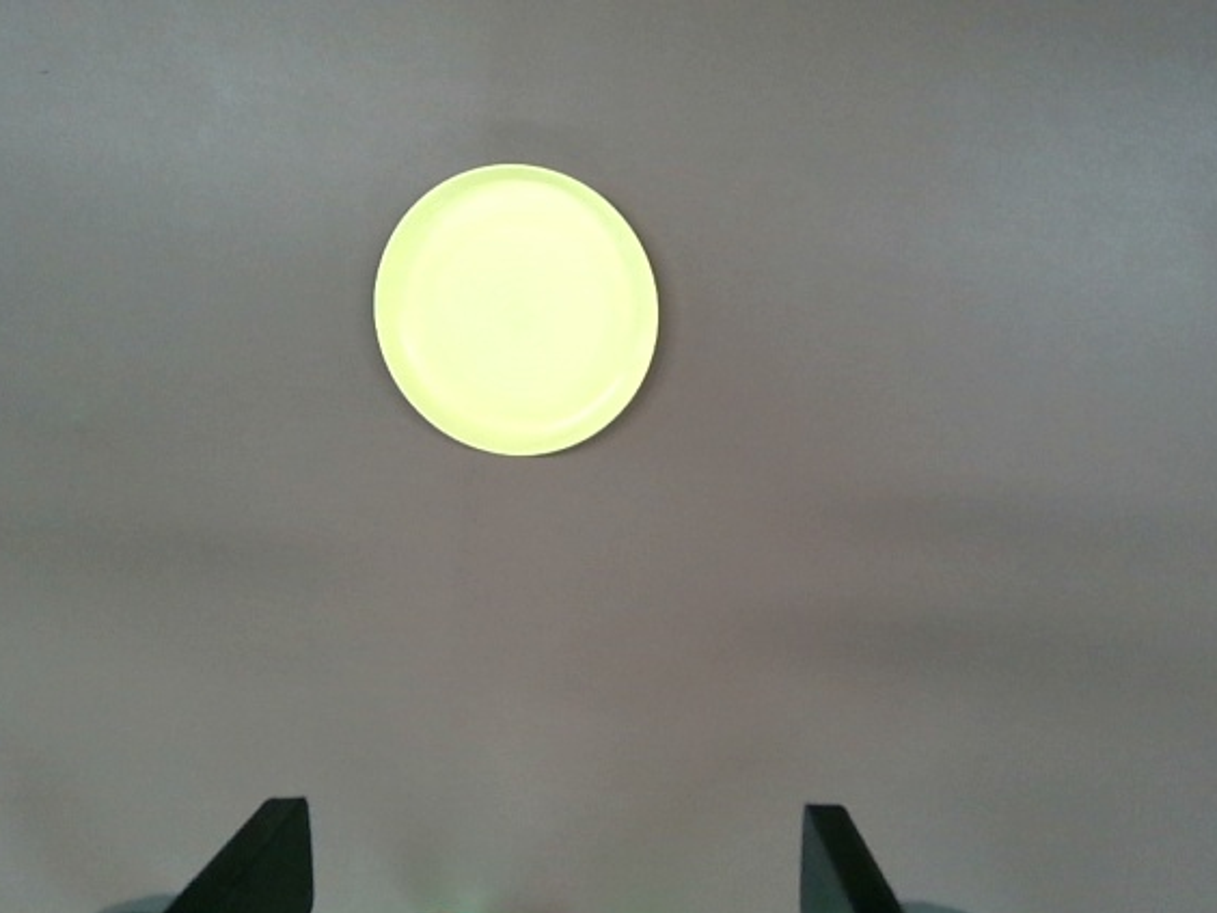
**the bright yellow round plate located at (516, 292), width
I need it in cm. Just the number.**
18.4

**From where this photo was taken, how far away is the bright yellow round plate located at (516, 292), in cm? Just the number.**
55.3

